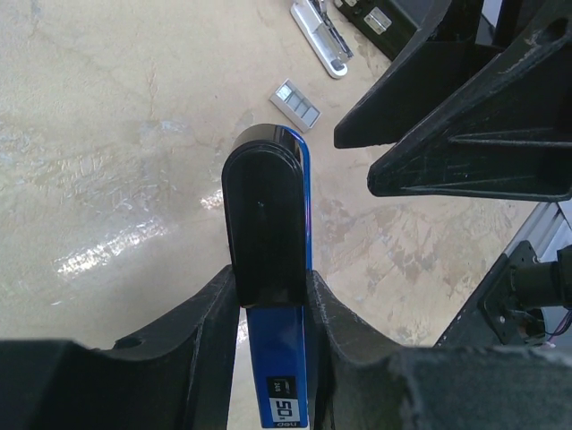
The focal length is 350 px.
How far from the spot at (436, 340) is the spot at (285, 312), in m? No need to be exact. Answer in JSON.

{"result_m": 0.36}

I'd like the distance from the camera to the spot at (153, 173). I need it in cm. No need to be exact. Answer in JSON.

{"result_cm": 29}

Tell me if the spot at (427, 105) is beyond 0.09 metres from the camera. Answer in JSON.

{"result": true}

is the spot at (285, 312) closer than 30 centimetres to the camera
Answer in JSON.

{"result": true}

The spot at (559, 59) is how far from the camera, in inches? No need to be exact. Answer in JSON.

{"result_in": 5}

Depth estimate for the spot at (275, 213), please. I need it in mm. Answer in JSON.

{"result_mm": 117}

